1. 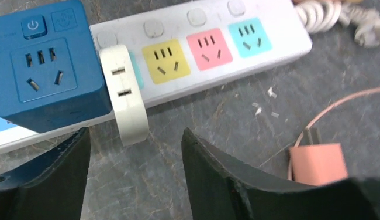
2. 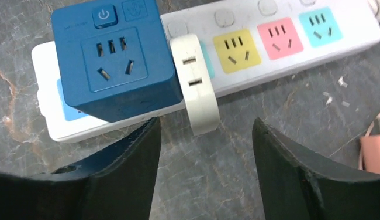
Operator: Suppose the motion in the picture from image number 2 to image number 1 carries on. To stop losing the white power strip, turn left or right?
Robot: left
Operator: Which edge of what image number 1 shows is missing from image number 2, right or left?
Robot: right
